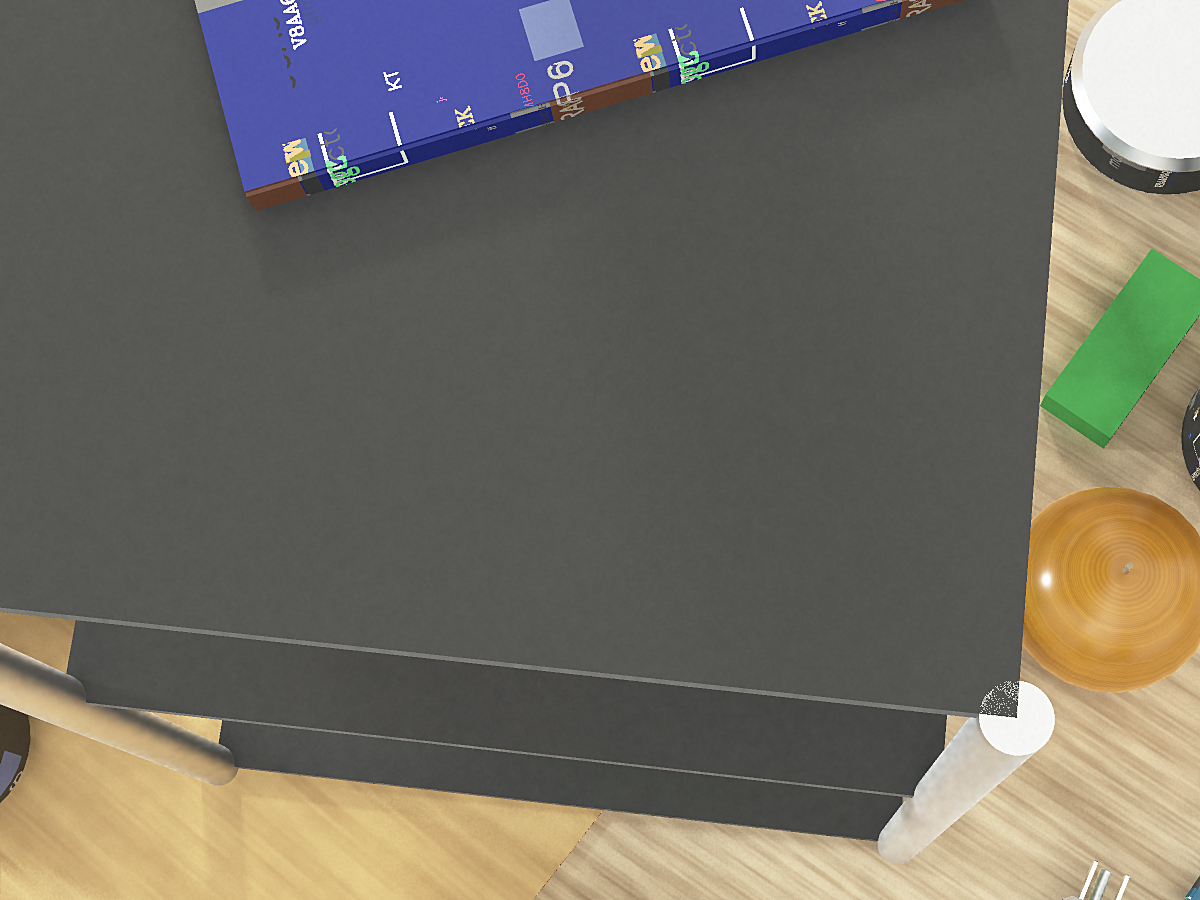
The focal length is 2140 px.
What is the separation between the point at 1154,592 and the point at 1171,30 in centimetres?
24.6

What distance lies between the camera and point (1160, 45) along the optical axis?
881 millimetres

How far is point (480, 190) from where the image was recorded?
0.493 meters

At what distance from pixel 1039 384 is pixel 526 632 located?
12.6cm

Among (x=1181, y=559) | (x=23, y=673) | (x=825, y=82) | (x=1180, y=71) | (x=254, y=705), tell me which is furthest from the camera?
(x=1180, y=71)

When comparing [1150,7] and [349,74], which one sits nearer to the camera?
[349,74]

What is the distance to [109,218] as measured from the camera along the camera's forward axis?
0.498 meters

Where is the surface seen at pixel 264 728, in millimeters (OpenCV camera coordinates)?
(-136, 113, 864)

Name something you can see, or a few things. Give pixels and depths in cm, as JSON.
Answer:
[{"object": "block", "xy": [1126, 349], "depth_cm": 86.9}]

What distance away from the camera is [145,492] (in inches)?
18.92

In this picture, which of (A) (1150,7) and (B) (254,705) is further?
(A) (1150,7)

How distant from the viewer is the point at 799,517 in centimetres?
46.8

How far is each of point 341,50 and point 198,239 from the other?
5.5 cm

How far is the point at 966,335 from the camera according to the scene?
1.561ft

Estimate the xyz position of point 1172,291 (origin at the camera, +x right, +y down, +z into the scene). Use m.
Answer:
(0.234, -0.065, 0.873)

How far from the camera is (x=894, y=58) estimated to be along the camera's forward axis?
0.493 metres

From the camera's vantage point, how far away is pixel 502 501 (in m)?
0.474

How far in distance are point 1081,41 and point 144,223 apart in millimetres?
509
